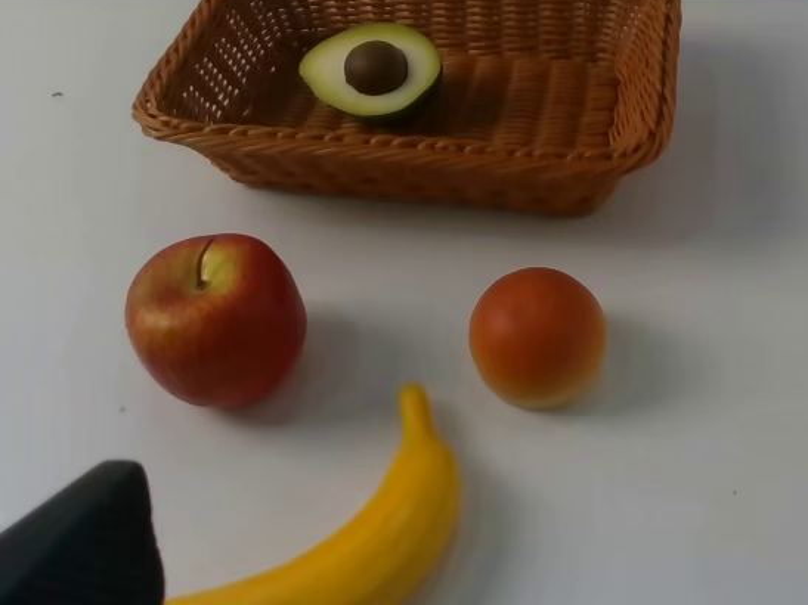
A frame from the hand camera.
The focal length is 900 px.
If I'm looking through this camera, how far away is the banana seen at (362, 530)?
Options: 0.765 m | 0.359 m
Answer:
0.359 m
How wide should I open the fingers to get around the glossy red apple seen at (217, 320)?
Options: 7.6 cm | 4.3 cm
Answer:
7.6 cm
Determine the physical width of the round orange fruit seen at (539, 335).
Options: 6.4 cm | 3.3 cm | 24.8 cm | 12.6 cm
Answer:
6.4 cm
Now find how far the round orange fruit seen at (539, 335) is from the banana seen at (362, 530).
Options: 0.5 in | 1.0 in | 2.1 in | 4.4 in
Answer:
4.4 in
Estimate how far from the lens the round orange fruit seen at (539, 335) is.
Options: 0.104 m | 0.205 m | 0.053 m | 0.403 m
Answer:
0.403 m
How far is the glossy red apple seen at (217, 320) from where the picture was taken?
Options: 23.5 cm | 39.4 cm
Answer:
39.4 cm
